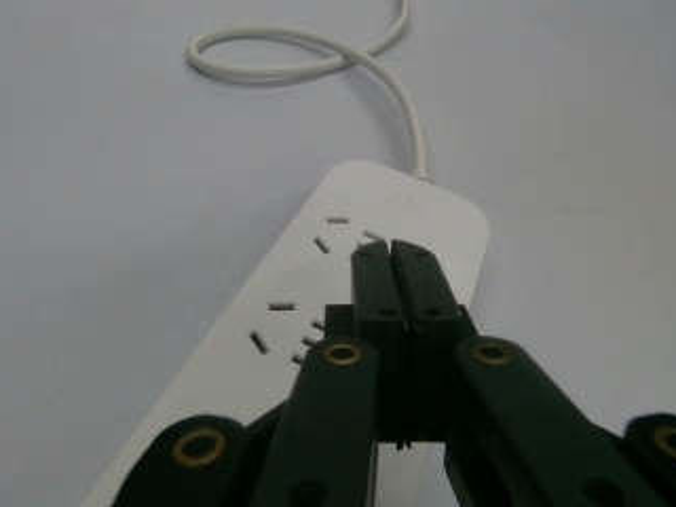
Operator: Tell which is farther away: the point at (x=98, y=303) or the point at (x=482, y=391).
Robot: point at (x=98, y=303)
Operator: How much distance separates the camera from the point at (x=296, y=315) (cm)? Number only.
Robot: 14
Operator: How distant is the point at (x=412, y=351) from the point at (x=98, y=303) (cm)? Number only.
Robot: 13
